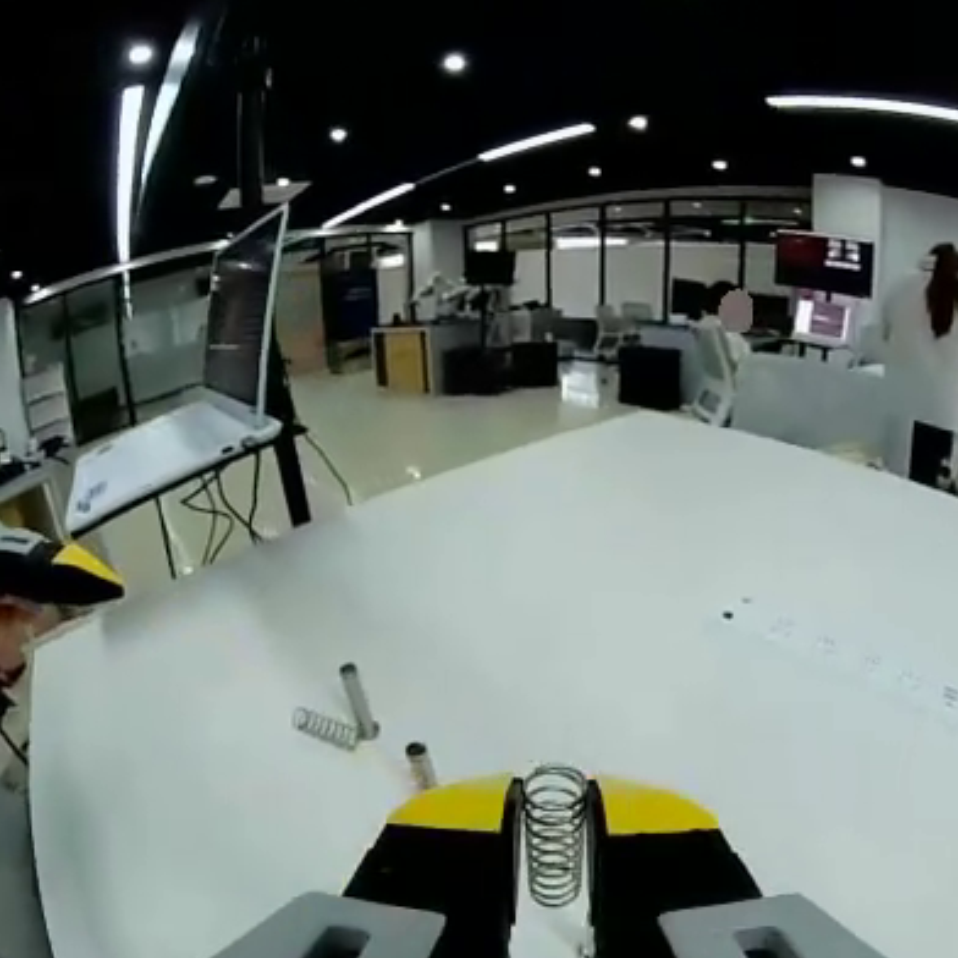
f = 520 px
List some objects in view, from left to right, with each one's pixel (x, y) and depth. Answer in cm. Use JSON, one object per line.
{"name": "laptop", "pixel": [226, 416], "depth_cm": 55.0}
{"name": "computer monitor", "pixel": [245, 274], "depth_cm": 47.8}
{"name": "metal cylinder", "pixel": [419, 758], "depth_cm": 24.1}
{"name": "computer monitor", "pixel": [482, 267], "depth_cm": 457.3}
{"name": "white office chair", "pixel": [614, 331], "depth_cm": 542.1}
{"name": "computer monitor", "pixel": [687, 296], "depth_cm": 466.8}
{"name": "white office chair", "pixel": [714, 402], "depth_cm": 255.2}
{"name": "computer monitor", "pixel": [771, 314], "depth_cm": 467.6}
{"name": "computer monitor", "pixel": [805, 260], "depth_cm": 252.8}
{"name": "computer monitor", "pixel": [817, 321], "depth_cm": 269.4}

